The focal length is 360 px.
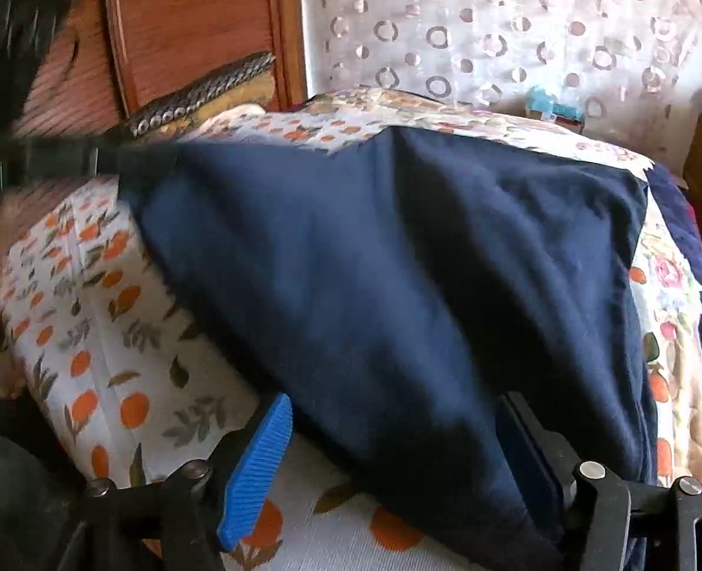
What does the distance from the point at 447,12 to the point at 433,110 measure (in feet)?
2.810

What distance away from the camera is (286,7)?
1.184m

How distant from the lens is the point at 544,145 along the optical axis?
1.183 metres

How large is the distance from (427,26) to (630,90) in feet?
3.967

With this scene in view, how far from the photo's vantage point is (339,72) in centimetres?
216.3

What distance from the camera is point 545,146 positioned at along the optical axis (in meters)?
1.175

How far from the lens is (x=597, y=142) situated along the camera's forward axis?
1.229 meters

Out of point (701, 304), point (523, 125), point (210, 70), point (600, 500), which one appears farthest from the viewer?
point (523, 125)

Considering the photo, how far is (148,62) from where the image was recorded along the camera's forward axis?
80.1 centimetres

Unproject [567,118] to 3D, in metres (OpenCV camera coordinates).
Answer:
(1.121, -0.920, 1.587)

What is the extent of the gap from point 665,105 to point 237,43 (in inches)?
84.74

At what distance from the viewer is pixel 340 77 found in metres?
2.184

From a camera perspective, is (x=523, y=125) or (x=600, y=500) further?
(x=523, y=125)

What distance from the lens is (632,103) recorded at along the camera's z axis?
1.444m

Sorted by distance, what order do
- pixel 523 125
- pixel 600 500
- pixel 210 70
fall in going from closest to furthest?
1. pixel 600 500
2. pixel 210 70
3. pixel 523 125

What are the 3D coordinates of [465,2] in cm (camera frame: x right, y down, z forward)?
(57.9, -159.0, 154.7)

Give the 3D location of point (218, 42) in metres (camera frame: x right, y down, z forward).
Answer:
(-0.462, -0.818, 1.000)

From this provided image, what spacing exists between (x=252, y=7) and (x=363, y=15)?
1.088m

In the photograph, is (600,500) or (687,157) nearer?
(600,500)

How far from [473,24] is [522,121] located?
814mm

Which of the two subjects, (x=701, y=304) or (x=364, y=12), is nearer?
(x=701, y=304)

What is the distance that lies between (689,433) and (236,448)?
1.967 ft

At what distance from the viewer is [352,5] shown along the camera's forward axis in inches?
71.02
